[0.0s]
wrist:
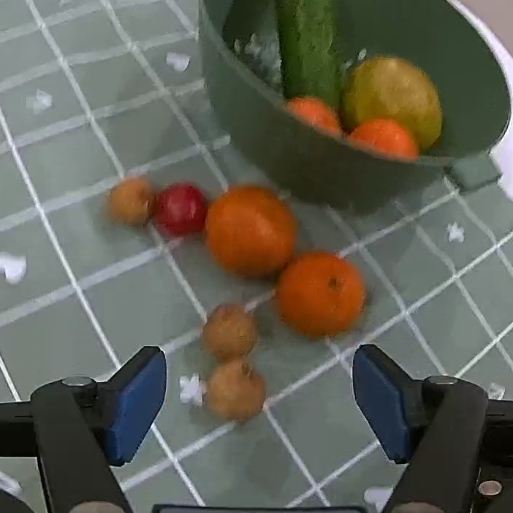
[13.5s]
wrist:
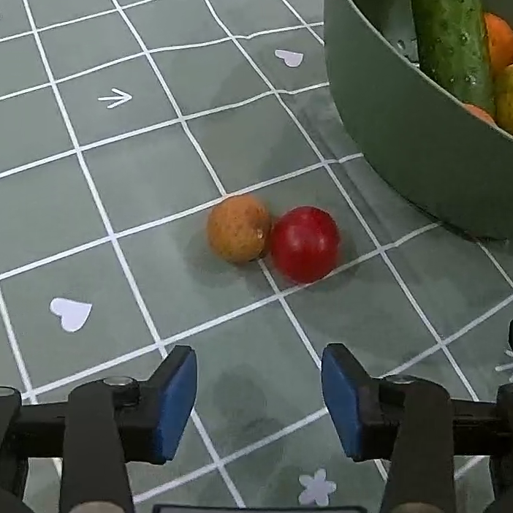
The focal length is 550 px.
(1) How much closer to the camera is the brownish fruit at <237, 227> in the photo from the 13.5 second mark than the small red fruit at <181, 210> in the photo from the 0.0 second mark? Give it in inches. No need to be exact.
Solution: 3 inches.
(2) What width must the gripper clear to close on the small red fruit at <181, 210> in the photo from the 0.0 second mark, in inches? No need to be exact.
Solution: 1 inch.
